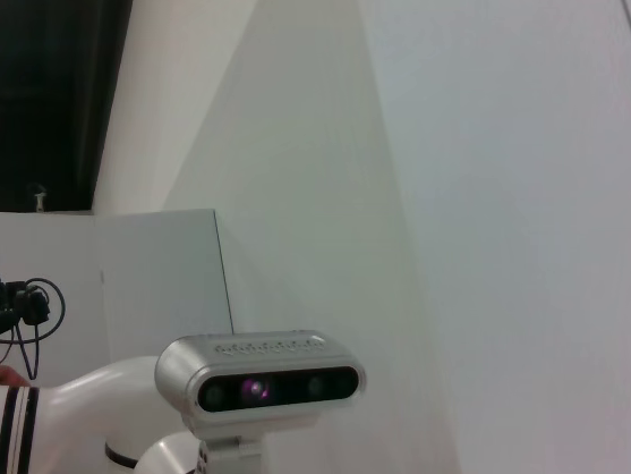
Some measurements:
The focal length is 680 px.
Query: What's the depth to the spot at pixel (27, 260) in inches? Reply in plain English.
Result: The range from the camera to the spot at pixel (27, 260) is 61.8 inches.
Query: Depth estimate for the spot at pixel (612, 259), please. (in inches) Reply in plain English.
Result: The range from the camera to the spot at pixel (612, 259) is 22.4 inches.
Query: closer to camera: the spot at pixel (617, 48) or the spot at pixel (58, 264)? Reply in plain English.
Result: Of the spot at pixel (617, 48) and the spot at pixel (58, 264), the shallower in depth is the spot at pixel (617, 48).
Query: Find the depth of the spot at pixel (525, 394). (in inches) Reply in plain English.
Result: The distance between the camera and the spot at pixel (525, 394) comes out to 27.1 inches.
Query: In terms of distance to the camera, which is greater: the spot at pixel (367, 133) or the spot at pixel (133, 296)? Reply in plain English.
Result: Of the spot at pixel (367, 133) and the spot at pixel (133, 296), the one sitting further away is the spot at pixel (133, 296).
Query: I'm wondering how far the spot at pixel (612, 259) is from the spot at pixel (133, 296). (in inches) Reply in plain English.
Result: Between the spot at pixel (133, 296) and the spot at pixel (612, 259), the distance is 49.3 inches.
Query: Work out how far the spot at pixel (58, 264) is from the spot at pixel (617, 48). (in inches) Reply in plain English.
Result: The spot at pixel (58, 264) and the spot at pixel (617, 48) sit about 53.0 inches from each other.
